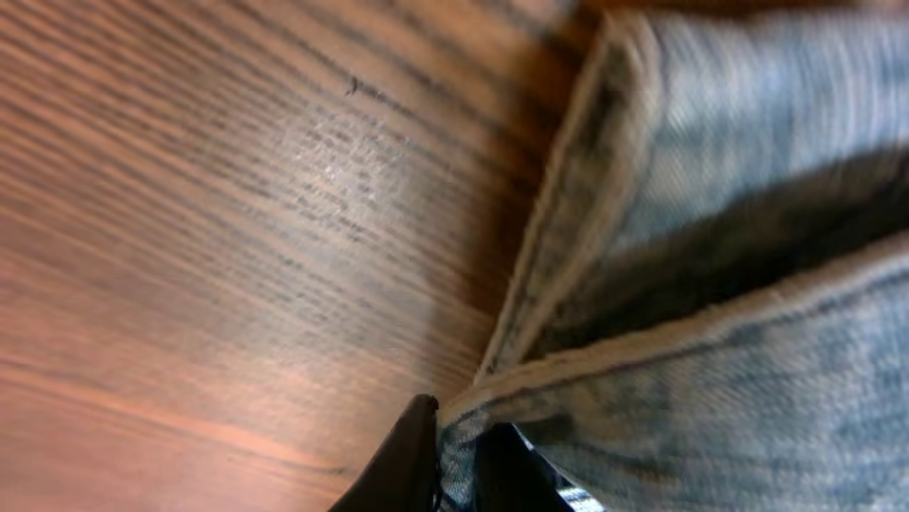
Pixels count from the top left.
To line up with the denim hem at <668, 334>, the gripper must shift right.
The fingertips would draw even with the denim hem at <668, 334> after a forward move of 8 millimeters.
